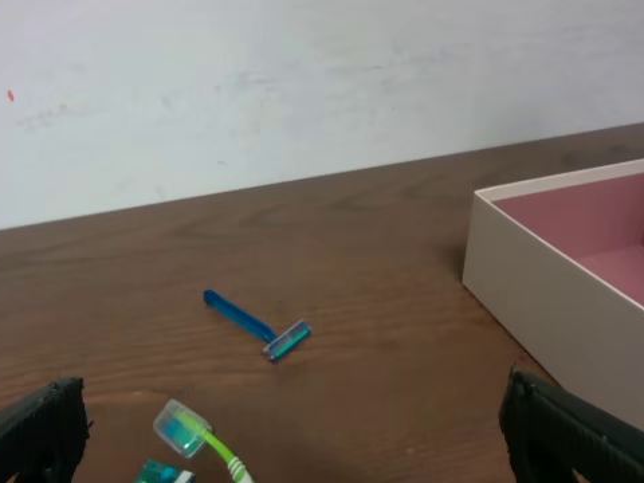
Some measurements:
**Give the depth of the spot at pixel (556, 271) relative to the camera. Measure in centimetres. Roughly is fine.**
28 cm

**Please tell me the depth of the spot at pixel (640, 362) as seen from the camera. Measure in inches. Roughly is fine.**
9 in

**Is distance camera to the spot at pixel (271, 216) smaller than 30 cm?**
nope

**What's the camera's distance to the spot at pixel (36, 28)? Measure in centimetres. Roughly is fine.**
45 cm

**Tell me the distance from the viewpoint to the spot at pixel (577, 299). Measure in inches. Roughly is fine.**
11 in

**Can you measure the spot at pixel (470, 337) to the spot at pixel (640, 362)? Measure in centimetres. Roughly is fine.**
12 cm

